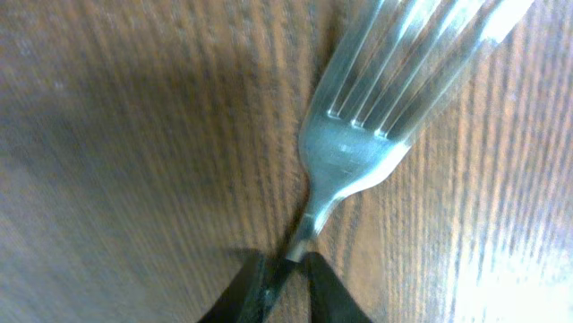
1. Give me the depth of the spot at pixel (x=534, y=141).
The camera is separated from the spot at pixel (x=534, y=141) by 69 mm.
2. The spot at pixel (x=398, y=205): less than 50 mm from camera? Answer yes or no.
No.
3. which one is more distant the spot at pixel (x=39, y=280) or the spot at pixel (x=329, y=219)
Looking at the spot at pixel (x=39, y=280) and the spot at pixel (x=329, y=219), the one further back is the spot at pixel (x=39, y=280).
